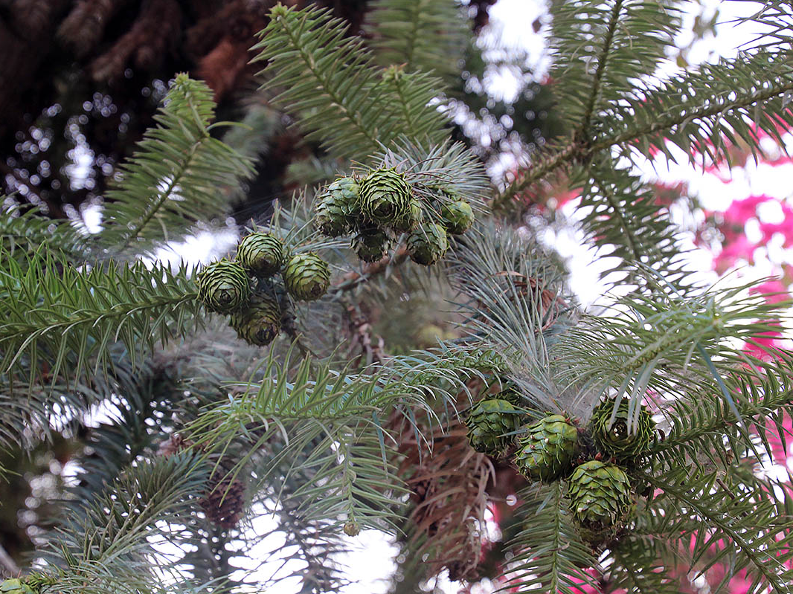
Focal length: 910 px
Measure the straight-line distance from the dried brown foliage near (445, 496) to the green pine cone near (599, 496). Answer in millimetres. Roughly is fine.
Answer: The segment joining the dried brown foliage near (445, 496) and the green pine cone near (599, 496) has a length of 131 mm.
Pick the farther one: the dried brown foliage near (445, 496) or the green pine cone near (599, 496).
Answer: Measured from the camera, the farther of the dried brown foliage near (445, 496) and the green pine cone near (599, 496) is the dried brown foliage.
At what distance from the camera does the cluster of green cones near (570, 455) appear in millimetres? Roughly is fine.
Answer: From the look of it, the cluster of green cones near (570, 455) is 399 mm from the camera.
Measure the spot at (136, 433) to the cluster of green cones near (570, 455), straight line. Answer in millimetres. Roughly is fine.
Answer: The straight-line distance between the spot at (136, 433) and the cluster of green cones near (570, 455) is 278 mm.
Between the spot at (326, 415) and the spot at (158, 389), how far is it in millimetres? Roughly is fine.
Answer: A string stretched from the spot at (158, 389) to the spot at (326, 415) would measure 216 mm.
